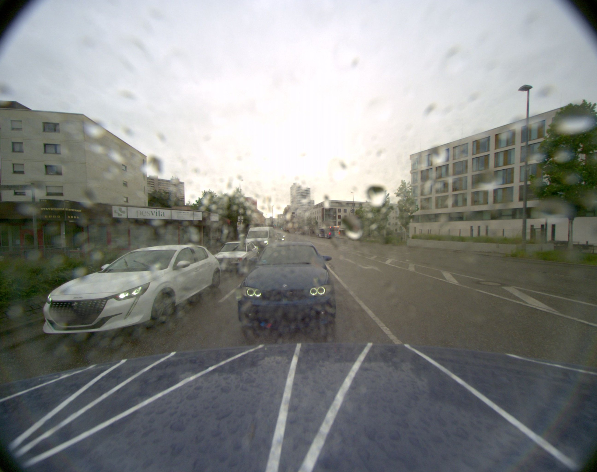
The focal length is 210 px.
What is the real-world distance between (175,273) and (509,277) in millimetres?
10611

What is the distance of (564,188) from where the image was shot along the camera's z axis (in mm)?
10458

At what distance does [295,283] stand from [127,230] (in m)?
18.6

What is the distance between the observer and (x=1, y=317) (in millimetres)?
4085

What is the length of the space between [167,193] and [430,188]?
68470mm

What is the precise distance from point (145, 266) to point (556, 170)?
1869cm

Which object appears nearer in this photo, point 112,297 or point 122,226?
point 112,297

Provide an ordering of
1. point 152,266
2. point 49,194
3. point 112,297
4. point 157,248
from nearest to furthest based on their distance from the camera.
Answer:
point 112,297 < point 152,266 < point 157,248 < point 49,194

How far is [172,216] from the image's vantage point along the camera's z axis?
59.1 ft

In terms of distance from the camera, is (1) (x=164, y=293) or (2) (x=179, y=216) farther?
(2) (x=179, y=216)

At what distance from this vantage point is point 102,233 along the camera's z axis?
15.7 metres

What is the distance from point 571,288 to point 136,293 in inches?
427

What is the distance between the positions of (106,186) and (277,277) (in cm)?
4056

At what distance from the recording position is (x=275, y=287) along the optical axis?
11.5 ft

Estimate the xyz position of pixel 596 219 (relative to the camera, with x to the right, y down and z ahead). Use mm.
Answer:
(43119, -2712, 30420)

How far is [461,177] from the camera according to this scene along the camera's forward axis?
42.8m

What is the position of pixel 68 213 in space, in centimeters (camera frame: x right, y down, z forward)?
(-1179, -125, 1068)

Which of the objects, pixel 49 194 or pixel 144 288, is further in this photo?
pixel 49 194

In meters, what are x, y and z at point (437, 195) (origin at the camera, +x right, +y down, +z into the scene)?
(30.53, -9.51, 46.31)

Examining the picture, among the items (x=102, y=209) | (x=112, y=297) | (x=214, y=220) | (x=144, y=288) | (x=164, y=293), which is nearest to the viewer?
(x=112, y=297)

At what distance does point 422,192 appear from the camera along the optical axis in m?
49.2

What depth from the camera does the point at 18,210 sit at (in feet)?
44.1

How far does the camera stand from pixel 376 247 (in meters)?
22.4
